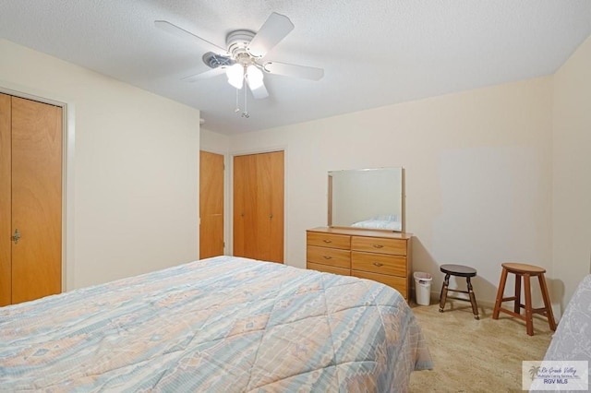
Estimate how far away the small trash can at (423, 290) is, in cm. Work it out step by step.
Opposite edges: (422, 271), (422, 305)
Physical size ≈ 36.7 cm
Apparent size = 305 - 271 = 34 px
Focal length ≈ 250 px
Distance = focal length × physical size / apparent size = 250 × 36.7 / 34 = 269.9 cm
